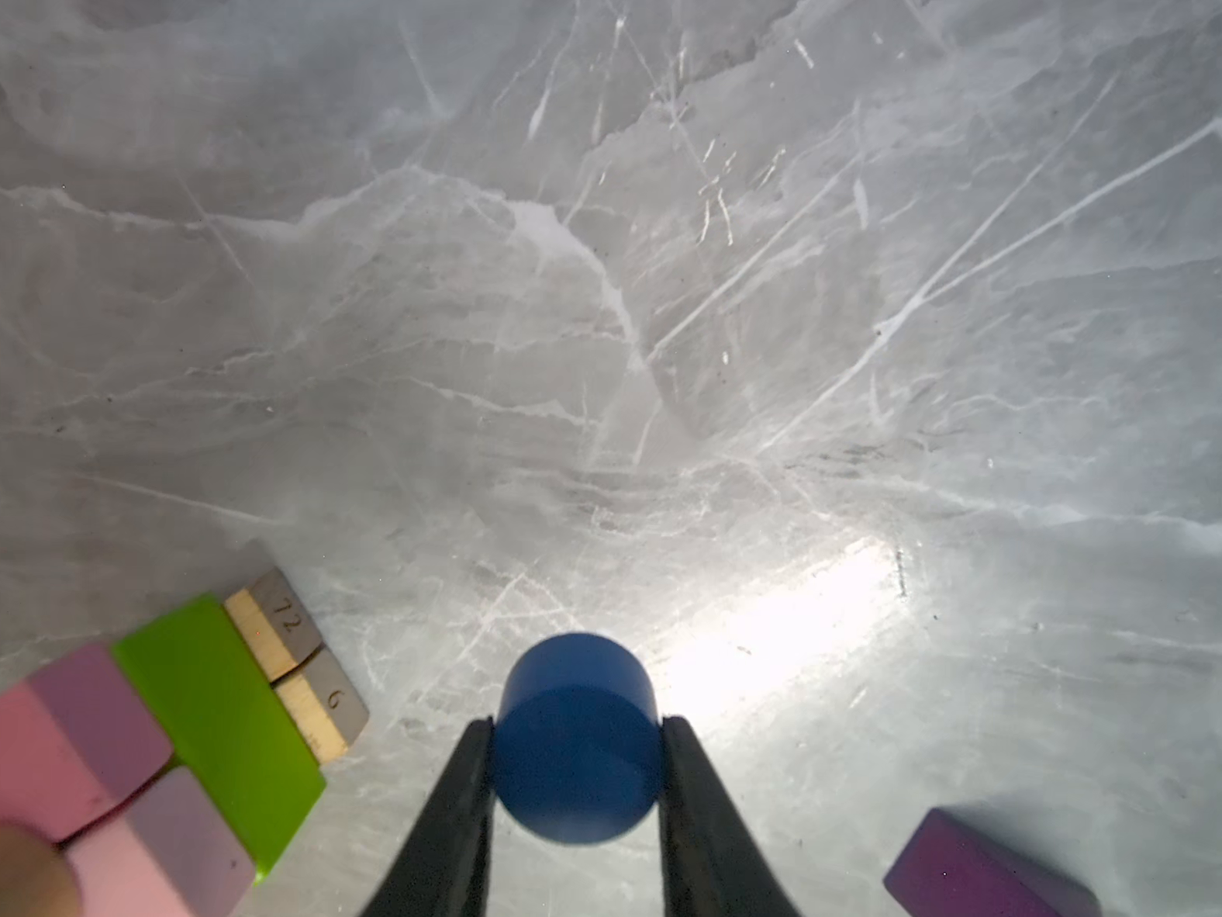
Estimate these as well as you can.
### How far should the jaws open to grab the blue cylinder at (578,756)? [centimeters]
2.8 cm

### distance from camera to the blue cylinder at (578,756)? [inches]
3.4 in

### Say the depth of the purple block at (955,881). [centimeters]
14.9 cm

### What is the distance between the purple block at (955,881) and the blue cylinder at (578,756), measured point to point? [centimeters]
14.3 cm

